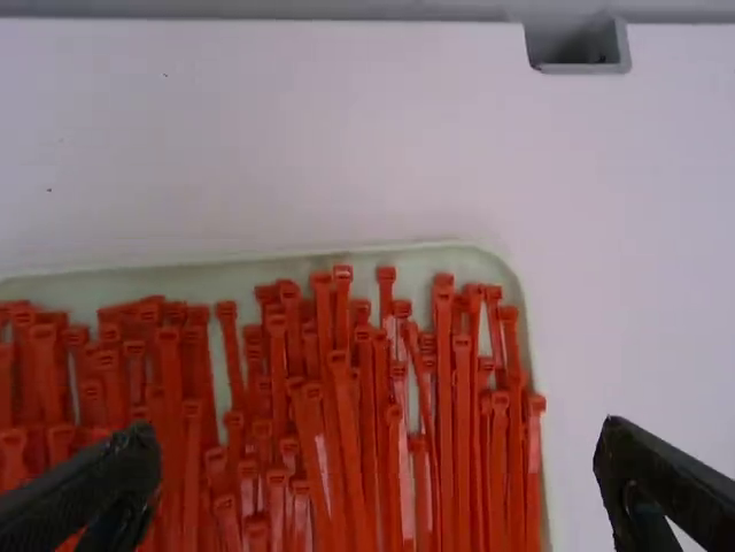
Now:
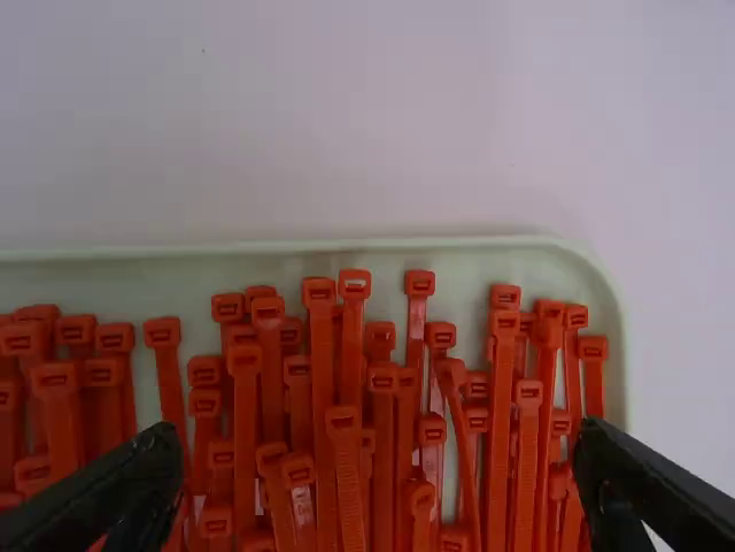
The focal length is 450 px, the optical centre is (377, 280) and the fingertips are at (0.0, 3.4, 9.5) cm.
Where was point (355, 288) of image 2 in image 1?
[343, 276]
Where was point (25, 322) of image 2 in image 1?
[150, 304]
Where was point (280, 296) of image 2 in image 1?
[297, 285]
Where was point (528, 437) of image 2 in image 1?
[463, 372]
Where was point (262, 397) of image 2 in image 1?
[288, 348]
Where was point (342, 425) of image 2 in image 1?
[338, 360]
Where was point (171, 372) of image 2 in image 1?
[232, 333]
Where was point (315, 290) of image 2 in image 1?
[318, 279]
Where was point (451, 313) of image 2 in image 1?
[409, 293]
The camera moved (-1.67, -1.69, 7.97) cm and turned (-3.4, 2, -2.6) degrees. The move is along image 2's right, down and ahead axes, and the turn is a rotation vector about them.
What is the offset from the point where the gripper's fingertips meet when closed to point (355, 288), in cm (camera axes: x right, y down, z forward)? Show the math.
Same point in image 1: (343, 276)
Lens distortion: small
With the camera's turn undone = (343, 276) rotated by (3.4, -2, 2.6) degrees = (328, 247)
Disparity in y = 247 - 288 = -41 px
Pixels from centre = 247 - 280 = -33 px
Depth = (focal length * move down - pixels from centre * move ahead) / disparity = (450 * (-1.69) - (-33) * 7.97) / (-41) = (-760.5 - (-263.01)) / (-41) = -497.49 / (-41) = 12.1 cm
Right of the camera = (x - centre x) * depth / focal length = (355 - 377) * 12.1 / 450 = -0.6 cm
Down from the camera = (y - centre y) * depth / focal length = (288 - 280) * 12.1 / 450 = 0.2 cm
Offset = (right, down, depth) - fingertips = (-0.6, 0.2, 12.1) - (0.0, 3.4, 9.5) = (-0.6, -3.2, 2.6) cm
Between the fingers? no
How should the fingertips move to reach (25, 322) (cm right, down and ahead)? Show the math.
Same point in image 1: (150, 304)
Lens distortion: small
With the camera's turn undone = (150, 304) rotated by (3.4, -2, 2.6) degrees = (130, 267)
Disparity in x = 130 - 25 = 105 px
Pixels from centre = 130 - 377 = -247 px
Depth = (focal length * move right - pixels from centre * move ahead) / disparity = (450 * (-1.67) - (-247) * 7.97) / 105 = (-751.5 - (-1968.59)) / 105 = 1217.09 / 105 = 11.6 cm
Right of the camera = (x - centre x) * depth / focal length = (25 - 377) * 11.6 / 450 = -9.1 cm
Down from the camera = (y - centre y) * depth / focal length = (322 - 280) * 11.6 / 450 = 1.1 cm
Offset = (right, down, depth) - fingertips = (-9.1, 1.1, 11.6) - (0.0, 3.4, 9.5) = (-9.1, -2.3, 2.1) cm
Between the fingers? no
